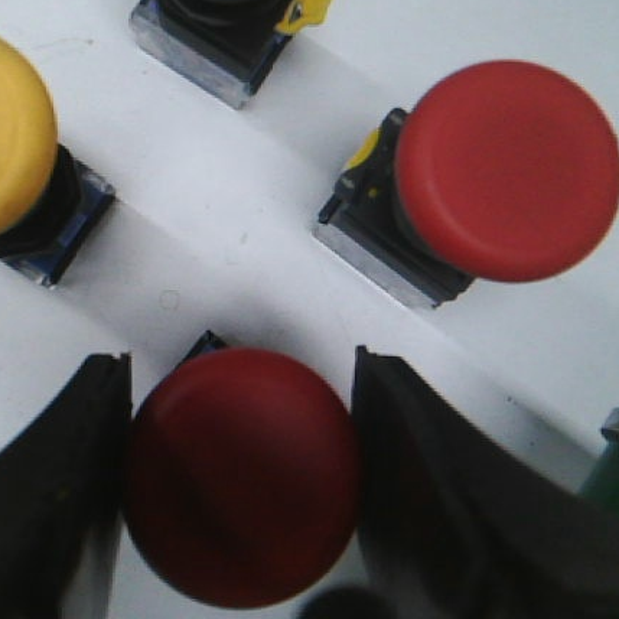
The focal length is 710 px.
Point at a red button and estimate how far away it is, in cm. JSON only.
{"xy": [508, 168], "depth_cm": 11.9}
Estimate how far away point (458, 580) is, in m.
0.08
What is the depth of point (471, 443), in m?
0.09
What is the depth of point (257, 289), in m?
0.19
